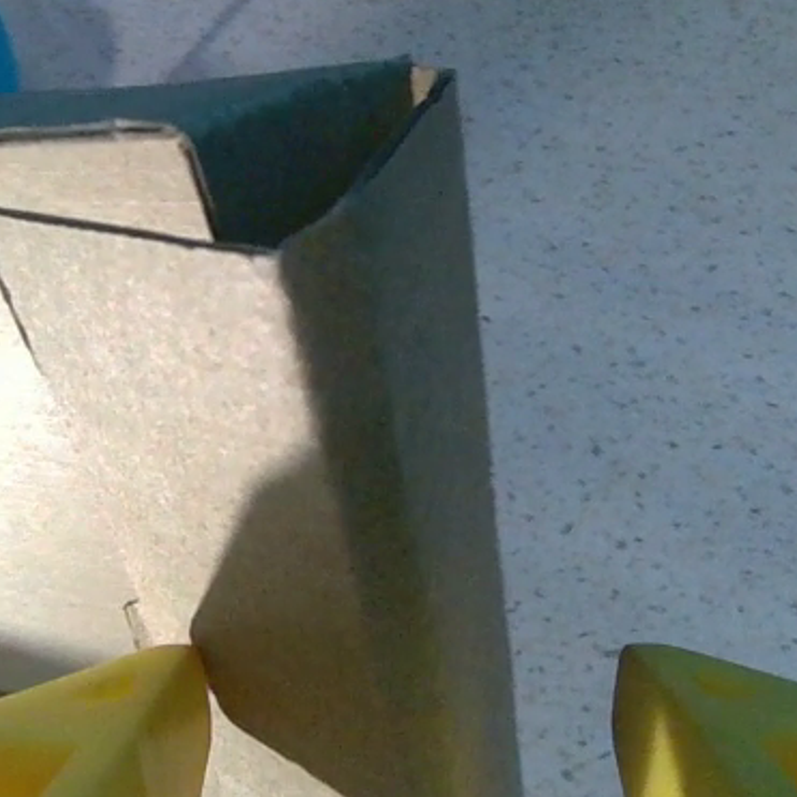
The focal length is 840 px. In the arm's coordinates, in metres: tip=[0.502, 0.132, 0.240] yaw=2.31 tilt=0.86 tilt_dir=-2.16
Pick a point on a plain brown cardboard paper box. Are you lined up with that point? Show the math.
Plain brown cardboard paper box: pixel (269, 389)
Spot straight below the gripper: (410, 688)
Error right in the picture ≈ 0.001 m
Error up in the picture ≈ 0.021 m
Picture right, in the arm's axes = (cos(yaw), sin(yaw)) = (cos(2.31), sin(2.31)) = (-0.674, 0.739)
Picture up, in the arm's axes = (-sin(yaw), cos(yaw)) = (-0.739, -0.674)
Move = error right × picture right + error up × picture up = 0.001 × (-0.674, 0.739) + 0.021 × (-0.739, -0.674) = (-0.016, -0.013) m
Target = tip + move = (0.502, 0.132) + (-0.016, -0.013) = (0.486, 0.119) m
Length of the move = √((-0.016)² + (-0.013)²) = 0.021 m
Lined up (within 0.02 m)? 0.021 ≥ 0.02, so no
